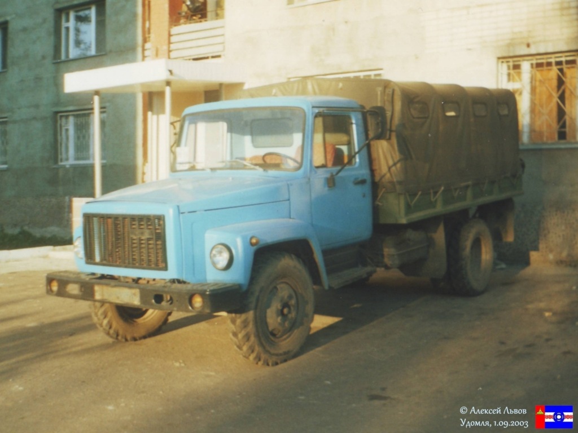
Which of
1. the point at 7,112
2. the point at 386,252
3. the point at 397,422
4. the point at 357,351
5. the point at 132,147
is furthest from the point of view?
the point at 7,112

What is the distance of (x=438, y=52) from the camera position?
501 inches

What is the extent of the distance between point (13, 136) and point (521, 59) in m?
13.9

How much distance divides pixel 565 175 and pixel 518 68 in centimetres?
194

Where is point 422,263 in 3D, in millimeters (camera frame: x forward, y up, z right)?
(8641, -550, 1557)

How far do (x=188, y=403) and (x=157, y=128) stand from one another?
40.9 feet

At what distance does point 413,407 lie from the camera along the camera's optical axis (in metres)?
5.03

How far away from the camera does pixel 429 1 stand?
12789 millimetres

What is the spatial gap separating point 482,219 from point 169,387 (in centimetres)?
568

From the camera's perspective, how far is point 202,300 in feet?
17.7

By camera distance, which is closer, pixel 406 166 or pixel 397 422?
pixel 397 422

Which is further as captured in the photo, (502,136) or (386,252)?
(502,136)

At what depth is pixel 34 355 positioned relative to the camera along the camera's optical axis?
6.75 metres

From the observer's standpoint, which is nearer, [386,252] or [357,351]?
[357,351]

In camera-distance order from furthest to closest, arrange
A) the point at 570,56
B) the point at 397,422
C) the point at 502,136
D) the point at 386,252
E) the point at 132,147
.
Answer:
the point at 132,147 → the point at 570,56 → the point at 502,136 → the point at 386,252 → the point at 397,422

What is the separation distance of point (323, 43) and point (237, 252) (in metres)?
9.31

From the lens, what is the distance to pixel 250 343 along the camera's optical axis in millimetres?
5805

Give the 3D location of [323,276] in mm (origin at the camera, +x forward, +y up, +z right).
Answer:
(6539, -531, 306)

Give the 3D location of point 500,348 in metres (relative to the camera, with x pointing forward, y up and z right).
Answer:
(6.53, -1.16, 1.86)

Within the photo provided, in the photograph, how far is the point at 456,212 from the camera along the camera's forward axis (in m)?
9.16

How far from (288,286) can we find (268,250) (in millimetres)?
350

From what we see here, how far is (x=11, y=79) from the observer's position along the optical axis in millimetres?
20281

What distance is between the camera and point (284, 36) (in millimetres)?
14672
